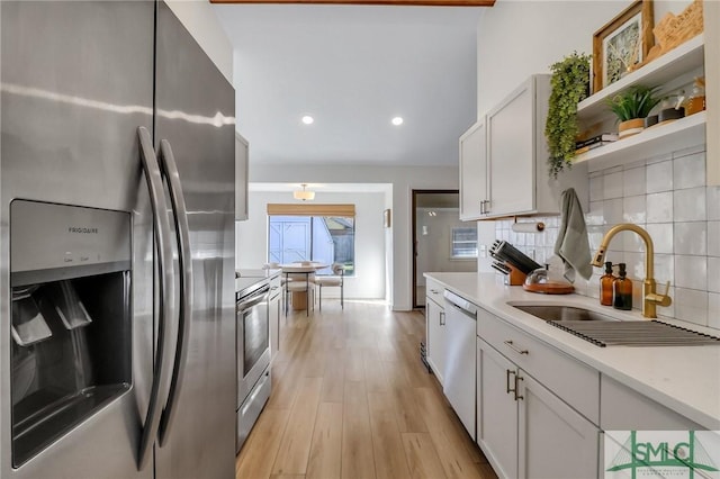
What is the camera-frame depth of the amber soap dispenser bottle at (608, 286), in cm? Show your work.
Edges: (608, 261), (605, 306)
True size parallel to the image plane ≈ 20.3 cm
Apparent size = √((608 - 605)² + (306 - 261)²) = 45 px
Focal length ≈ 350 px
Depth = focal length · true size / apparent size = 350 · 20.3 / 45 = 157.9 cm
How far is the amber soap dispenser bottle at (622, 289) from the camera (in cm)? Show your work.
Edges: (624, 263), (623, 310)
True size parallel to the image plane ≈ 19.9 cm
Apparent size = √((624 - 623)² + (310 - 263)²) = 47 px
Depth = focal length · true size / apparent size = 350 · 19.9 / 47 = 148.2 cm
